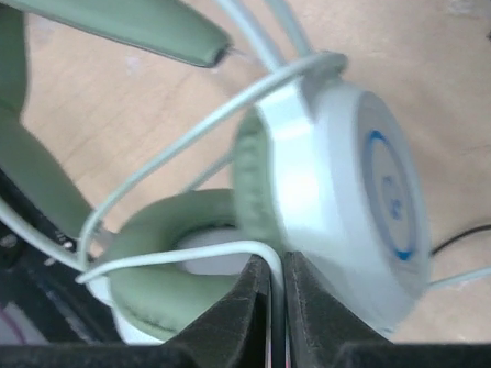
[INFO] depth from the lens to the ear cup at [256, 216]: 140mm
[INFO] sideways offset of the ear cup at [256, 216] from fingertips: 6mm to the left
